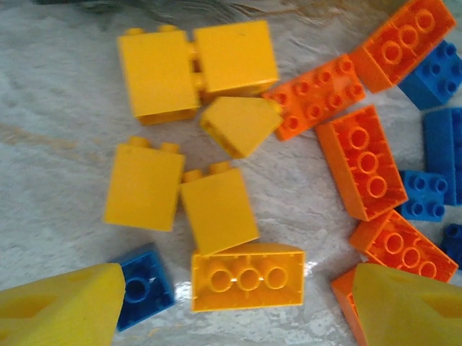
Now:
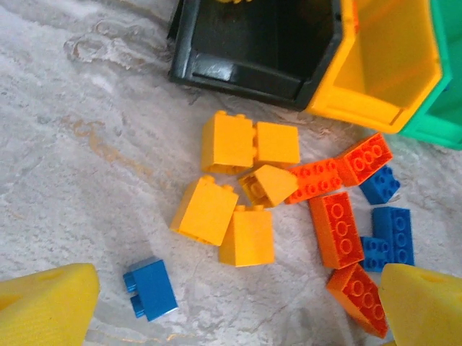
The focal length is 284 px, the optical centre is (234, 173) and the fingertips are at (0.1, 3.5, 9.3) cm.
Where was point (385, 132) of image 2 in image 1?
out of view
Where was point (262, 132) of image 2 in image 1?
[206, 45]
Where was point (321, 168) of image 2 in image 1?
[327, 75]
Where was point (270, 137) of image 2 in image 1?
[221, 50]
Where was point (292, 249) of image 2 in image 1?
[299, 200]
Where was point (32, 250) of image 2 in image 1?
out of view
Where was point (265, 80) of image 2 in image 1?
out of view
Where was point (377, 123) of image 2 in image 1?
out of view
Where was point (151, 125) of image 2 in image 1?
[55, 79]
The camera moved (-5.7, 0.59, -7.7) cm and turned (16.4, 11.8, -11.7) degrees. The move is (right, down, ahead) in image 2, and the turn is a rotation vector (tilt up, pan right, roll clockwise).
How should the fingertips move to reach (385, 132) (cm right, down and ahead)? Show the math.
Same point in image 1: out of view, so can't triangulate
Estimated depth ≈ 29.3 cm
Right of the camera ≈ 15.8 cm
Down from the camera ≈ -4.3 cm
Offset = (right, down, depth) − fingertips = (15.8, -4.3, 29.3) − (0.1, 3.5, 9.3) = (15.7, -7.8, 20.0) cm
Between the fingers? no
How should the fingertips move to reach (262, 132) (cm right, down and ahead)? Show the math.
Same point in image 1: (206, 45)
Lens distortion: small
With the camera's turn undone = (206, 45) rotated by (-16.4, -11.8, 11.7) degrees = (168, 122)
Disparity in x = 168 − 262 = -94 px
Pixels from centre = 168 − 234 = -66 px
Depth = (focal length × move right − pixels from centre × move ahead) ÷ disparity = (284 × (-5.7) − (-66) × (-7.7)) ÷ (-94) = (-1618.8 − 508.2) ÷ (-94) = -2127 ÷ (-94) = 22.6 cm
Right of the camera = (x − centre x) × depth ÷ focal length = (262 − 234) × 22.6 ÷ 284 = 2.2 cm
Down from the camera = (y − centre y) × depth ÷ focal length = (132 − 173) × 22.6 ÷ 284 = -3.3 cm
Offset = (right, down, depth) − fingertips = (2.2, -3.3, 22.6) − (0.1, 3.5, 9.3) = (2.1, -6.8, 13.3) cm
Between the fingers? no
